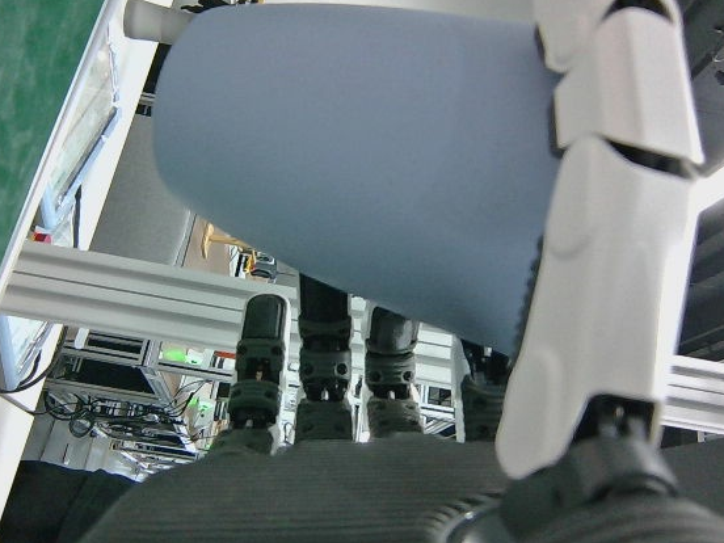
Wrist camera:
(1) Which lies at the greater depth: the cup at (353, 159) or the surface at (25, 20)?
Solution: surface at (25, 20)
